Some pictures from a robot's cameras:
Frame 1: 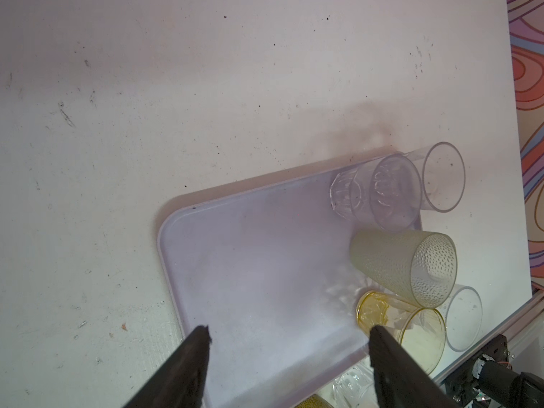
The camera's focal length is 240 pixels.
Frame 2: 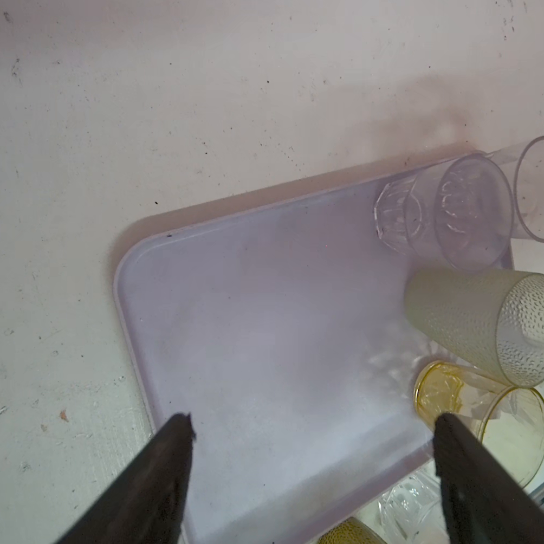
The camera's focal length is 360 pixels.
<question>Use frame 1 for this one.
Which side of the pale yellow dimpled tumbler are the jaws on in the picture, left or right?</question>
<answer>Left</answer>
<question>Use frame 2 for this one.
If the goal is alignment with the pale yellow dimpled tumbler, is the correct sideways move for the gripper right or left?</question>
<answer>Right</answer>
